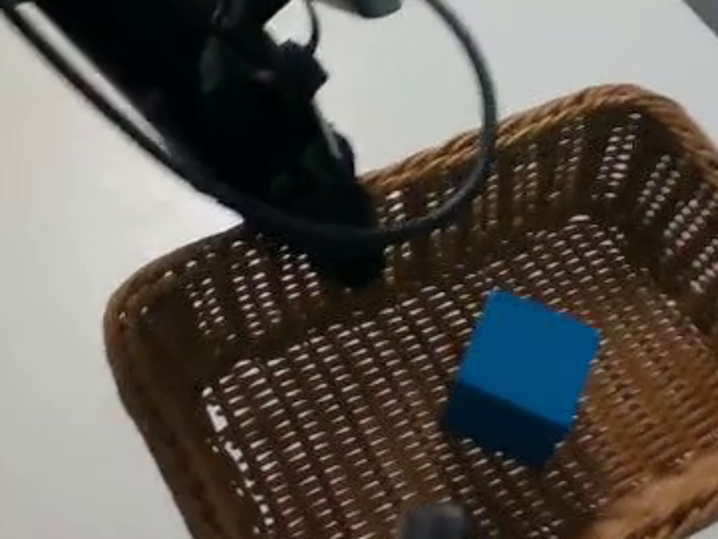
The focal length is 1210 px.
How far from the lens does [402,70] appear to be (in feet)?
2.914

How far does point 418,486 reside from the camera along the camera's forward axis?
2.062 feet

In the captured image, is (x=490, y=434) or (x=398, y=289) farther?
(x=398, y=289)

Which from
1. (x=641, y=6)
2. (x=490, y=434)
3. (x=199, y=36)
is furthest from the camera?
(x=641, y=6)

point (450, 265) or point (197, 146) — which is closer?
point (197, 146)

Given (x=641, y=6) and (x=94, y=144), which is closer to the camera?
(x=94, y=144)

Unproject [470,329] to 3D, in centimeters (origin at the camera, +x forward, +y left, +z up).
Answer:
(69.1, -6.4, -3.4)

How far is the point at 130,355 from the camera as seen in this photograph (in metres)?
0.568

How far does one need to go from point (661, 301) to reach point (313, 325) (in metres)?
0.201

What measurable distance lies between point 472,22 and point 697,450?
42.3 centimetres

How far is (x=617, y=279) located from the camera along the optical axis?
70.3 cm

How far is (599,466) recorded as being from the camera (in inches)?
24.96

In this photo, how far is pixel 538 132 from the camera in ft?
2.106

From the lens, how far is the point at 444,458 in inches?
25.21

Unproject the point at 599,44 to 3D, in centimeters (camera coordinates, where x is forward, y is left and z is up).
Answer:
(94.1, -18.7, 17.5)

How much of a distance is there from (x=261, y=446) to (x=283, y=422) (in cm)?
1.9

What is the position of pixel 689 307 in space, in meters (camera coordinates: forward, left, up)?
(0.681, -0.186, -0.021)

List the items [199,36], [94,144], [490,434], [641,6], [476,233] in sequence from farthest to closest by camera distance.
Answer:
1. [641,6]
2. [94,144]
3. [476,233]
4. [490,434]
5. [199,36]

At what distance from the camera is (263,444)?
0.633 meters

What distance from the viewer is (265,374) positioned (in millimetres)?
659

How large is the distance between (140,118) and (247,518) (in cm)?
22.9

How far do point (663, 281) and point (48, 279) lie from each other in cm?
36.0

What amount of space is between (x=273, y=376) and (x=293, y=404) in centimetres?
2.0
